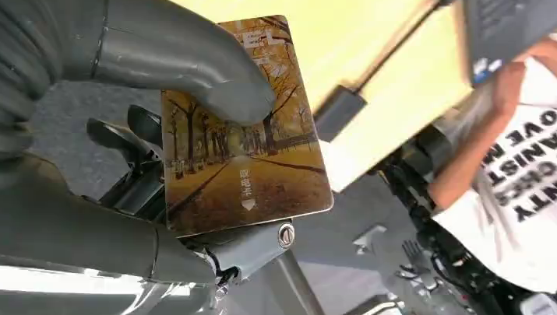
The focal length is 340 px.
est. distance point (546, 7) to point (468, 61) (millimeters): 107
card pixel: (246, 158)
